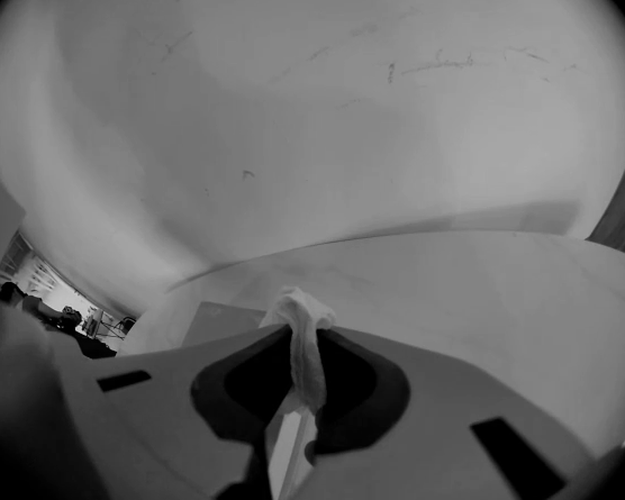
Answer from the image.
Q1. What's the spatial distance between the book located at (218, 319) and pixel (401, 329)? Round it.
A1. 18 cm

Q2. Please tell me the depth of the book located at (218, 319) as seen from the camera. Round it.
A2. 16 cm

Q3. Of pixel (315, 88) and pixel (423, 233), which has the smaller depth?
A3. pixel (315, 88)

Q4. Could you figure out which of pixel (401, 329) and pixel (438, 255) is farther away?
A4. pixel (438, 255)

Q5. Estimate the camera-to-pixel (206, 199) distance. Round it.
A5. 18 cm

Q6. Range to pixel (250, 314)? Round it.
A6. 14 cm

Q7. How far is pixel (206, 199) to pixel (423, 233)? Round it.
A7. 27 cm

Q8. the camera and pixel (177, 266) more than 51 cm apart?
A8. no

